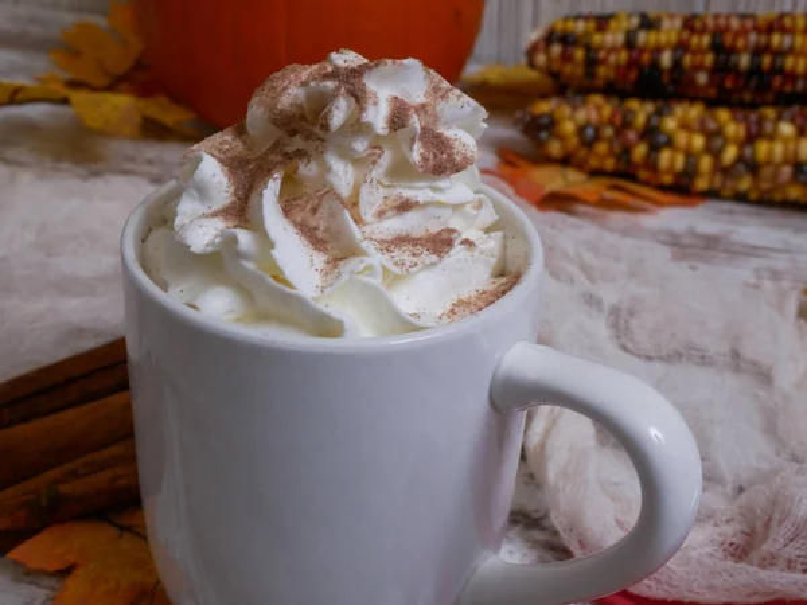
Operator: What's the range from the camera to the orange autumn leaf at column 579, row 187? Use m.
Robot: Close to 0.499 metres.
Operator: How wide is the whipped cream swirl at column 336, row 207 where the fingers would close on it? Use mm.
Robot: 66 millimetres or so.
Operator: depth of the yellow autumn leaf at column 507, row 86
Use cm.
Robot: Roughly 62.2 centimetres.
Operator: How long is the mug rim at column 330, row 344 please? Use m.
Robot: That's around 0.070 metres.
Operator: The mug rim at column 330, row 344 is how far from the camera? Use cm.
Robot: Roughly 23.8 centimetres.
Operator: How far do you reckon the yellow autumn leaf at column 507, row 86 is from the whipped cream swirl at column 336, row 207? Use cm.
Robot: ~37.0 centimetres
